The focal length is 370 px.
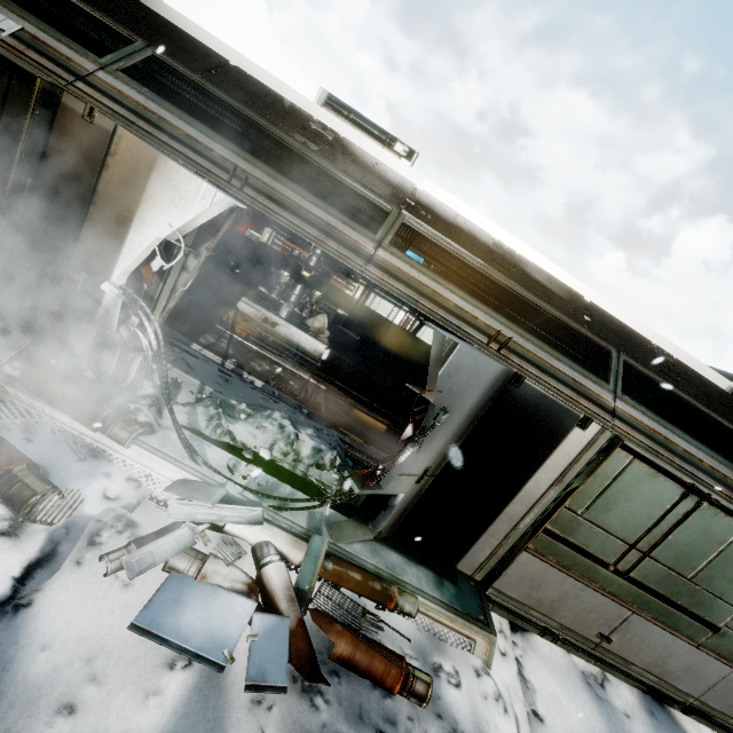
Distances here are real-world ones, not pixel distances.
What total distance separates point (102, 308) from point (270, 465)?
2.61 metres

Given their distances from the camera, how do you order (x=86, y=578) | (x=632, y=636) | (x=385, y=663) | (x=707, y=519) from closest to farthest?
(x=86, y=578) < (x=385, y=663) < (x=707, y=519) < (x=632, y=636)

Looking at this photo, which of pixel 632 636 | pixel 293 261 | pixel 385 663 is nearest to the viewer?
pixel 385 663

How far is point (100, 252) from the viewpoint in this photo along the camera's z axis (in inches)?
146

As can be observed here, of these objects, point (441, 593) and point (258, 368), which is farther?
point (258, 368)

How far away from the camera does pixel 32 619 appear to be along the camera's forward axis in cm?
262

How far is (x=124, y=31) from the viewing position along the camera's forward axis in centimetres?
437

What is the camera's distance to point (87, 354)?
14.1ft

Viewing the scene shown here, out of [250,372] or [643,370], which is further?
[250,372]

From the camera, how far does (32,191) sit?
4078 mm

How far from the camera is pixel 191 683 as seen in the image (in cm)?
275

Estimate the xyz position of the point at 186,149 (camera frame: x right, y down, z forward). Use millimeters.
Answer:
(-1969, -2369, 4000)

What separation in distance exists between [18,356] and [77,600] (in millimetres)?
2580

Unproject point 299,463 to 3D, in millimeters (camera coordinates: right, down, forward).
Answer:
(-948, 1370, 5188)

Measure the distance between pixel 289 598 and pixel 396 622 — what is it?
144cm

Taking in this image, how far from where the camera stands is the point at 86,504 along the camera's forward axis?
3.35 m

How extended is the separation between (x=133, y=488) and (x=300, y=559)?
6.08 feet

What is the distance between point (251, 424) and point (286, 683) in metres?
3.05

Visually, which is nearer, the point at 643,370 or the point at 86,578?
the point at 86,578

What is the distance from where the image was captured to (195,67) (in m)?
5.45

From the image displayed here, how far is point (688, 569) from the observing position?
469 centimetres

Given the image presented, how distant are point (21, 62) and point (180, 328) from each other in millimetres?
4749

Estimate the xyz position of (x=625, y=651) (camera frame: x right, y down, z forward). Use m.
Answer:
(3.62, 3.97, 5.11)
